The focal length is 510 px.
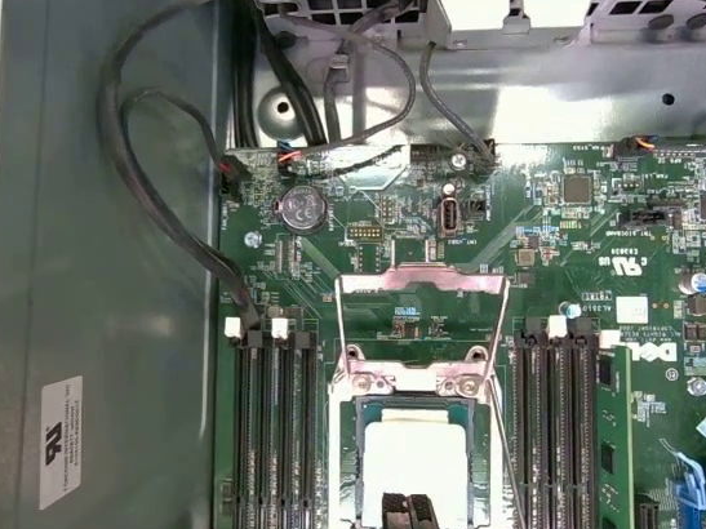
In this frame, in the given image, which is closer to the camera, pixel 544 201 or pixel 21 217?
pixel 21 217

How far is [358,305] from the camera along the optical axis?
9.07 inches

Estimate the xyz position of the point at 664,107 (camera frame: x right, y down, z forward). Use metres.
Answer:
(0.146, -0.074, 0.242)

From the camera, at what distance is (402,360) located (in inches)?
8.99

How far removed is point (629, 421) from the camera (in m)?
0.199

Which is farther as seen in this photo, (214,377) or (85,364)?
(214,377)

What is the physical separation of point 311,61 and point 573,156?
5.17 inches

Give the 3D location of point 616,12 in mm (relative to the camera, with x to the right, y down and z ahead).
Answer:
(121, -116, 237)

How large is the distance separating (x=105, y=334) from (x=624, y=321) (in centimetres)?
21.0

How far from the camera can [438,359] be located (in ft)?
0.748

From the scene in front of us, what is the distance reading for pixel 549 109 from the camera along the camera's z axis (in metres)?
0.247

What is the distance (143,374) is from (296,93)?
0.482 feet

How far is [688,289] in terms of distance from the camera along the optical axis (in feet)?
0.748

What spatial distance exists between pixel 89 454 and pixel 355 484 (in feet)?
0.385

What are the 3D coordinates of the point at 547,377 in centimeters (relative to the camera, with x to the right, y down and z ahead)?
(8.6, 5.0, 22.7)

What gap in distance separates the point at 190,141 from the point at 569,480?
223 millimetres

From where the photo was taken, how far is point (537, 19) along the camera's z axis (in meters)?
0.154

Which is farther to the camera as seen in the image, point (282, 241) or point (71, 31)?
point (282, 241)

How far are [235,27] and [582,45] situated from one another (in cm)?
16.9

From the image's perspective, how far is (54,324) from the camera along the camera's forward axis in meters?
0.127

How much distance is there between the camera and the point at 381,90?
9.73 inches
